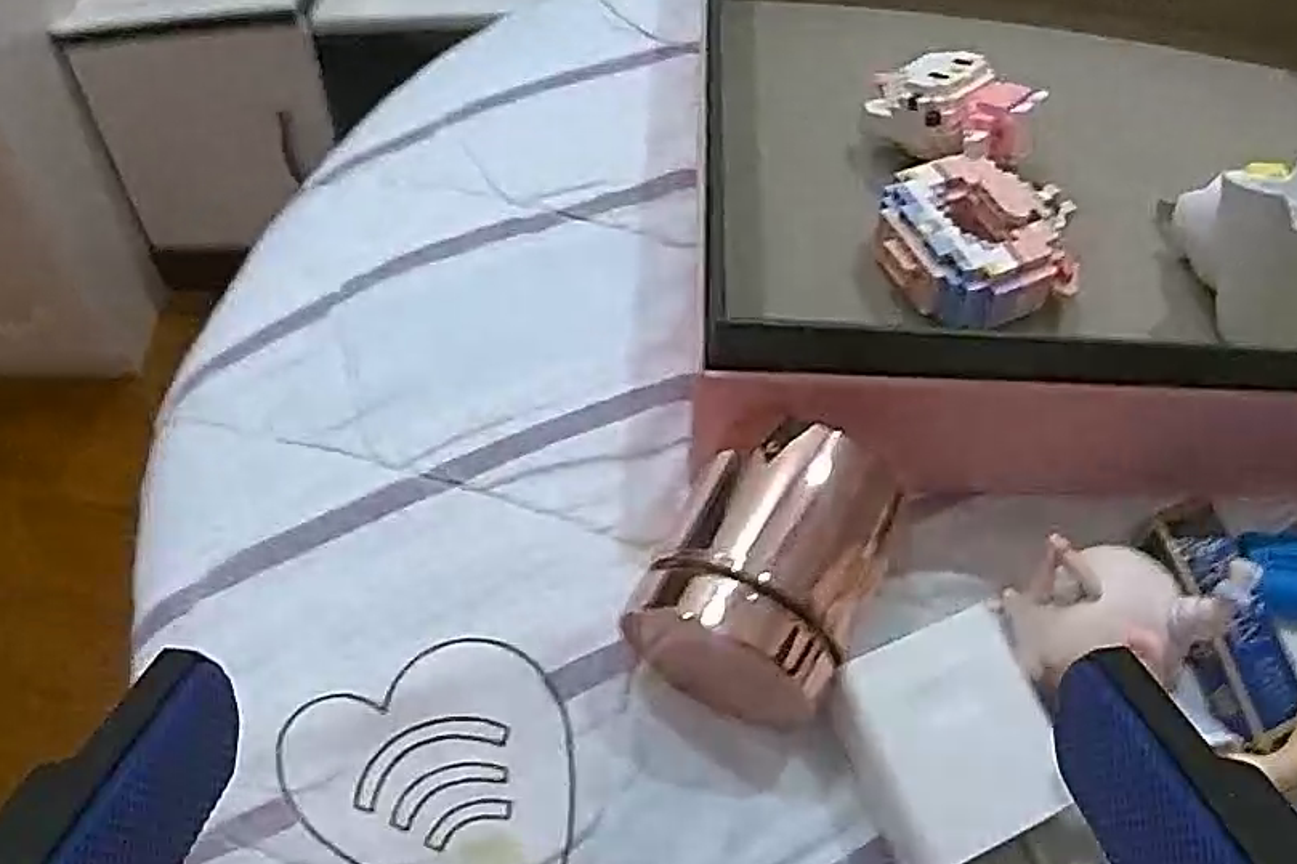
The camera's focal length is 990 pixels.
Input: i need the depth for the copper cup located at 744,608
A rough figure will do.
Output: 18 centimetres
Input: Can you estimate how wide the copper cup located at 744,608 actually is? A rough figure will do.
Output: 4 centimetres
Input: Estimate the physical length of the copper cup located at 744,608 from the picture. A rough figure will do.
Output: 6 centimetres
